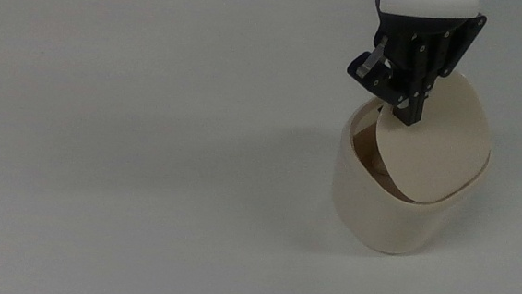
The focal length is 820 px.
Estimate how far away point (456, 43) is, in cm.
68.5
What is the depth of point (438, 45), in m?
0.656
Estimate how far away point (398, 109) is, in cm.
71.4
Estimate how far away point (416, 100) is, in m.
0.704
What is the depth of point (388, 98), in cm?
67.3
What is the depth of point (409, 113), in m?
0.718
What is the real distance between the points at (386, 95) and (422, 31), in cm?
7.3
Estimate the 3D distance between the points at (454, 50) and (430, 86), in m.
0.035
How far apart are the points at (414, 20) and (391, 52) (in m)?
0.038
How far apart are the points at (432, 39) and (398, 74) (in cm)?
4.3
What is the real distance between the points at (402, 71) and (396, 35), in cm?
5.6
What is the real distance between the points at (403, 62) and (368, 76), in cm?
3.4
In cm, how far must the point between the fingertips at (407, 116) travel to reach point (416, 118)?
1.2
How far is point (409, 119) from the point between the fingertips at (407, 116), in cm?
1.5
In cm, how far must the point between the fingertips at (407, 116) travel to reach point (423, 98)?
3.2
